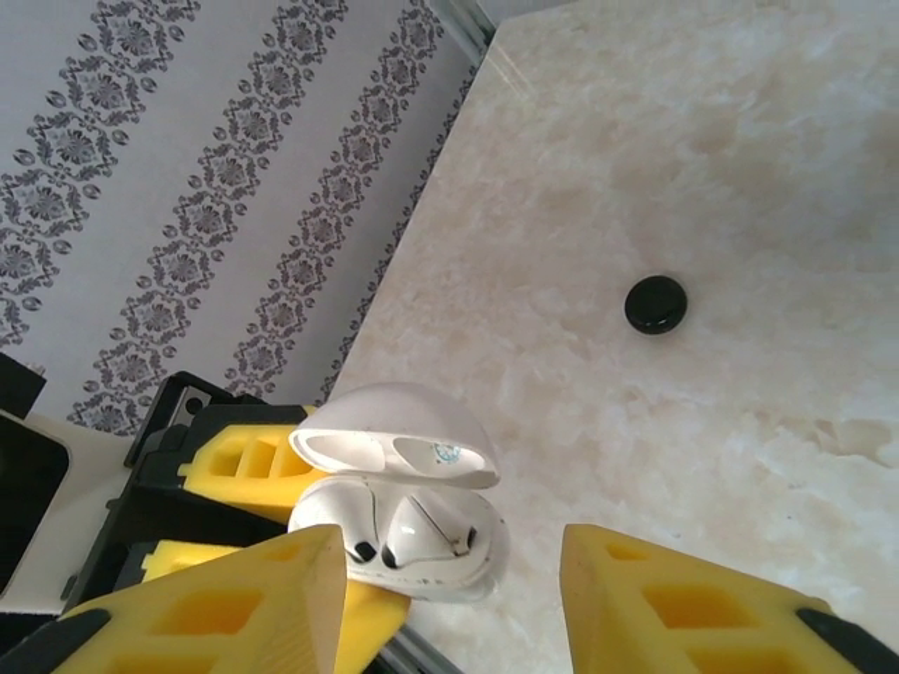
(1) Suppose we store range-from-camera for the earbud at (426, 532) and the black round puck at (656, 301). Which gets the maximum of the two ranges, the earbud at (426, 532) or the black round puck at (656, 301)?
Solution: The black round puck.
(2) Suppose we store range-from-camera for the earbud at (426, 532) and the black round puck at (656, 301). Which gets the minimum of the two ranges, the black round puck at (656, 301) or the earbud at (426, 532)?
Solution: The earbud.
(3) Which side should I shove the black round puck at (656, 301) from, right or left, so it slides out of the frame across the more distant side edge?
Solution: Right.
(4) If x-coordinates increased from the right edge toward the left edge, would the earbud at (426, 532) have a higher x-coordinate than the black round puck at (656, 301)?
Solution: Yes.
